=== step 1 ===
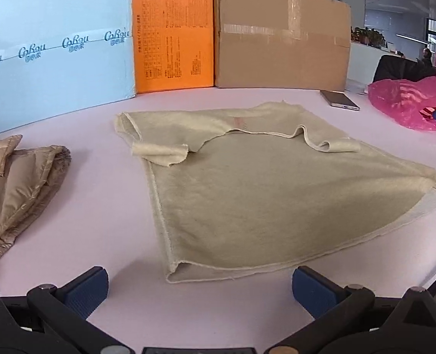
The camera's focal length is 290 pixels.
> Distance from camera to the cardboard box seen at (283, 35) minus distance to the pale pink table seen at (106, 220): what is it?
45.5 centimeters more distance.
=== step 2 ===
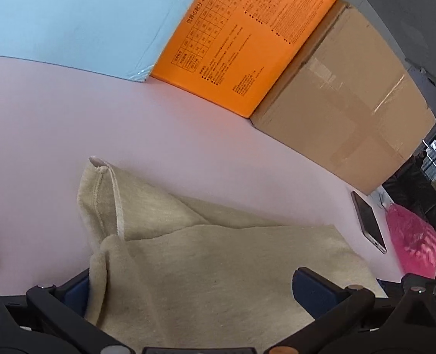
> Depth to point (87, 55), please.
About 30.4 centimeters from the camera.
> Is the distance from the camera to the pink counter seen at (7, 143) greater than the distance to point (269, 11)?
no
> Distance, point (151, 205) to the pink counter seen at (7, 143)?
Estimated: 12.0 centimeters.
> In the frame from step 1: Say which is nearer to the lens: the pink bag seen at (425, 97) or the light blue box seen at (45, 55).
The light blue box, by the look of it.
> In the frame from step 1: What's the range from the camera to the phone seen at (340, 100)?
64.4 centimeters from the camera.
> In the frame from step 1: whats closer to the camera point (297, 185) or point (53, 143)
Going with point (297, 185).
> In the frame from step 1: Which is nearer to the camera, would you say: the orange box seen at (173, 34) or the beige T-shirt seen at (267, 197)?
The beige T-shirt.
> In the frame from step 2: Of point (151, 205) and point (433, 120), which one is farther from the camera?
Point (433, 120) lies farther out.
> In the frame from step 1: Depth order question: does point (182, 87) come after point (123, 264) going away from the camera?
yes
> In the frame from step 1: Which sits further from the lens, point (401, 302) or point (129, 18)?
Point (129, 18) is further.
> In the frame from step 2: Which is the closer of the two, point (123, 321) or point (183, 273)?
That would be point (123, 321).
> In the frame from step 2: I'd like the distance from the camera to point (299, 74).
Point (299, 74) sits about 42.8 centimeters away.
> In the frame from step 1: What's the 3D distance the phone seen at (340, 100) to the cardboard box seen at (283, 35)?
Straight line: 21.7 centimeters.
